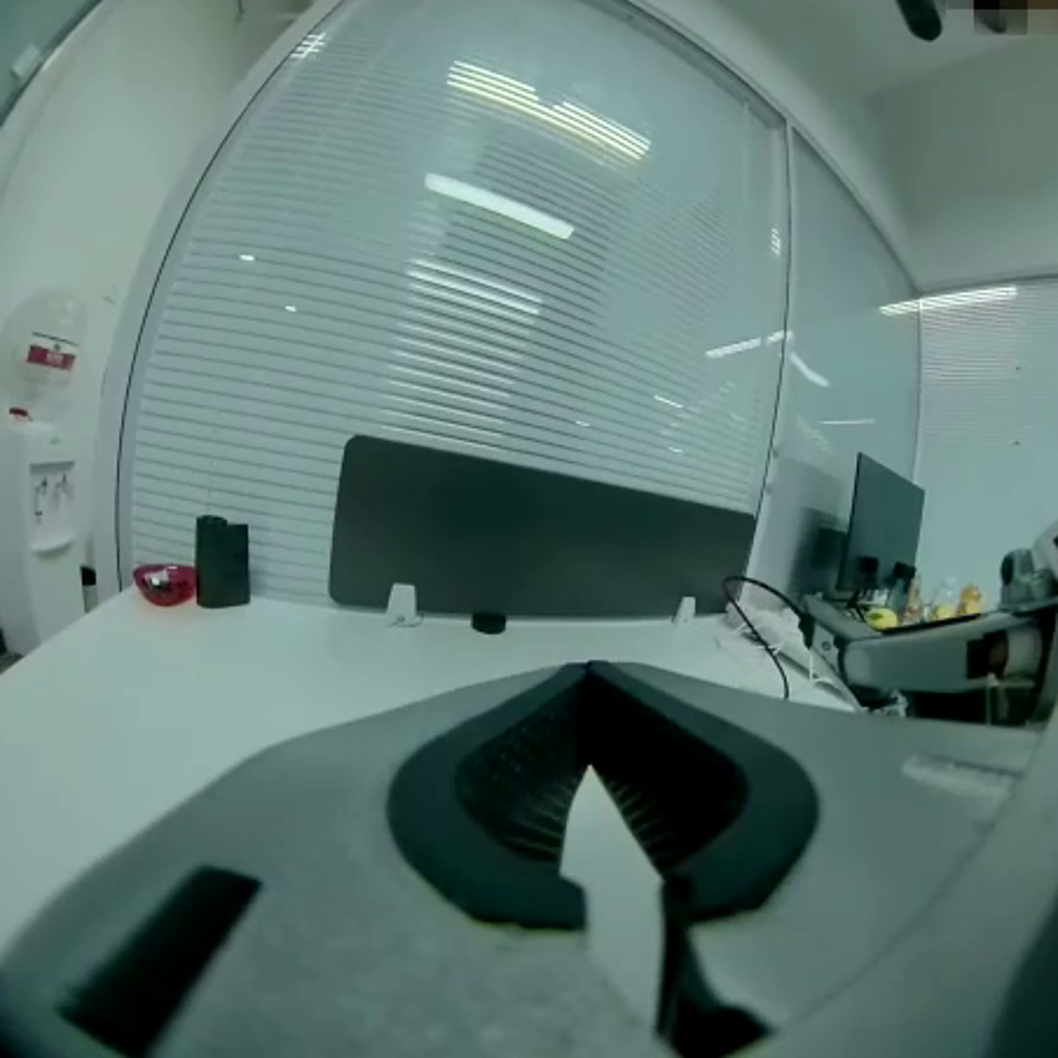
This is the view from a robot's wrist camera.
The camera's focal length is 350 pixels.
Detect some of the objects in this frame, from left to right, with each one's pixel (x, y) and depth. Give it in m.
- dark gray desk divider: [471, 534]; 0.494 m
- black computer monitor: [885, 520]; 0.833 m

